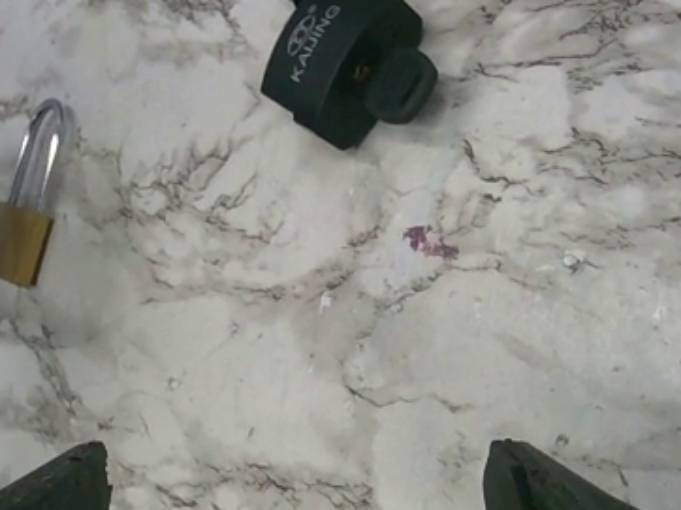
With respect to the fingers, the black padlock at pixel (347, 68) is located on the right.
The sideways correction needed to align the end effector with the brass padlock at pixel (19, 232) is 7.1 inches left.
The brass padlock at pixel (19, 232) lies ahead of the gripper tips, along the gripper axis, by 10.5 inches.
